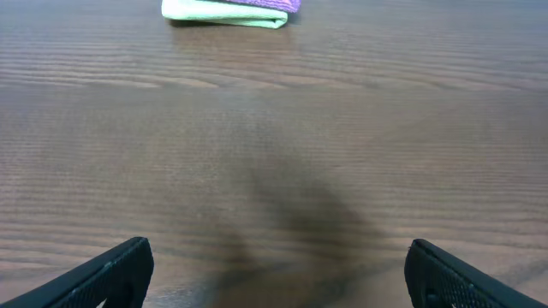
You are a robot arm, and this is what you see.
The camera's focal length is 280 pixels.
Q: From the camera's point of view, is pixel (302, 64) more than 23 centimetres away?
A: Yes
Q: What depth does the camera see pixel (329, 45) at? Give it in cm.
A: Its depth is about 34.9 centimetres.
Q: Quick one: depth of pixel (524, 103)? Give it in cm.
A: About 30.1 centimetres from the camera.
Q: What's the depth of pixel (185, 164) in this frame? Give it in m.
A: Around 0.236 metres.
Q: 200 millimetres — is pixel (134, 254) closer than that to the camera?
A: Yes
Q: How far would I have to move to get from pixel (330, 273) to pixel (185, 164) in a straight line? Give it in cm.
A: Best guess: 14.4 centimetres.
